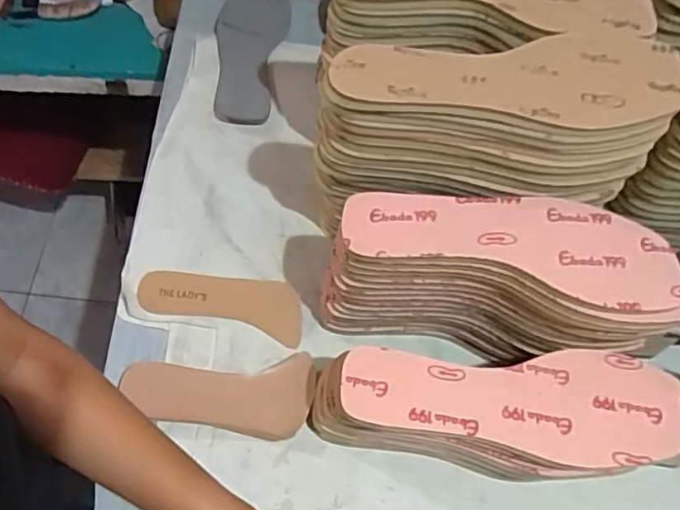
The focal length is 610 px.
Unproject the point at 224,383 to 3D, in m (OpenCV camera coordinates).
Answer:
(-0.100, 0.110, 0.501)

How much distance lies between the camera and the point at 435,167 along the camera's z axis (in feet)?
1.63

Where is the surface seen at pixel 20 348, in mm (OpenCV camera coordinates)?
(-192, 56, 333)

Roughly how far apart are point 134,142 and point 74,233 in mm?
321

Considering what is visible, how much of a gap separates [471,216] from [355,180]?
0.10 m

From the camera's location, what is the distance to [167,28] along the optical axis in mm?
968

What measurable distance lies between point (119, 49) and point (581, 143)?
0.74 m

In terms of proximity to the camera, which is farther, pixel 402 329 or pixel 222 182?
pixel 222 182

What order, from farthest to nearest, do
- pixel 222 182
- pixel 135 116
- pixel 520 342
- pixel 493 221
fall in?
1. pixel 135 116
2. pixel 222 182
3. pixel 520 342
4. pixel 493 221

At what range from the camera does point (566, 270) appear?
18.07 inches

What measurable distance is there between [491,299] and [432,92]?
162 mm

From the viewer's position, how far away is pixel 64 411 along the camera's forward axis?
13.23 inches

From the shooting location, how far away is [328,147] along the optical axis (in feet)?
1.63

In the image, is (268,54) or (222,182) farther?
(268,54)

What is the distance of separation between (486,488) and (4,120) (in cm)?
114.4

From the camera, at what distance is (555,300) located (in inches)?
18.09

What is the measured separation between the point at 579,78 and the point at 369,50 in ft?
0.47

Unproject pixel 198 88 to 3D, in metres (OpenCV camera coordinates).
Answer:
(-0.166, -0.192, 0.698)

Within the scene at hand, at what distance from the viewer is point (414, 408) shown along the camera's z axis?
1.442 ft

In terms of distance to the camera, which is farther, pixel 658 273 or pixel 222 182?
pixel 222 182

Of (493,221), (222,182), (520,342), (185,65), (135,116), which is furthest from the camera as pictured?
(135,116)

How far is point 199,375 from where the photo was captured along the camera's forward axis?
0.50 m

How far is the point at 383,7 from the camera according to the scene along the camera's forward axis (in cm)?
51.2
